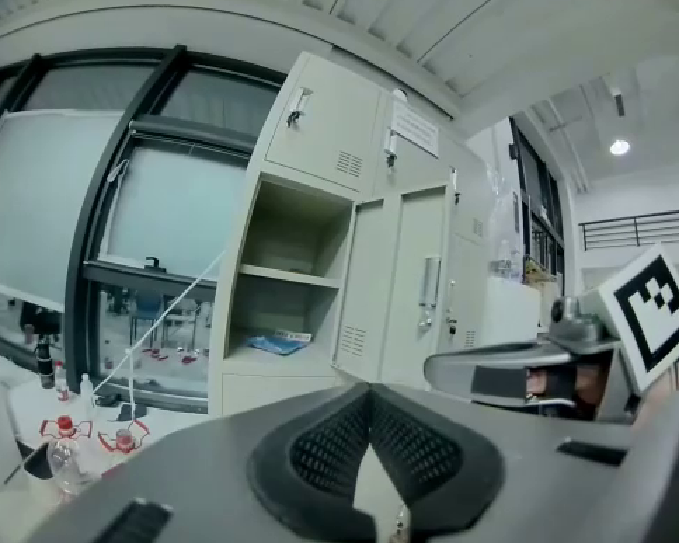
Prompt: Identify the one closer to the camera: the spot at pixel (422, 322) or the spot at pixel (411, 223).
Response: the spot at pixel (422, 322)

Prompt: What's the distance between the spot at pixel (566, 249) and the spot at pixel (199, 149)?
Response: 673.1 cm

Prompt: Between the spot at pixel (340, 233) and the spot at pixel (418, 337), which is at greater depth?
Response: the spot at pixel (340, 233)

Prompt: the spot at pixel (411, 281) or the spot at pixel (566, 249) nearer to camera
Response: the spot at pixel (411, 281)

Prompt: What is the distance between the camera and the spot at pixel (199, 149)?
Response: 107.5 cm

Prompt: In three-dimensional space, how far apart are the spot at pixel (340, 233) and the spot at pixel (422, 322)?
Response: 40.7 cm

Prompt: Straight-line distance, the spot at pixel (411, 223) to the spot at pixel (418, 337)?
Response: 23.1 cm

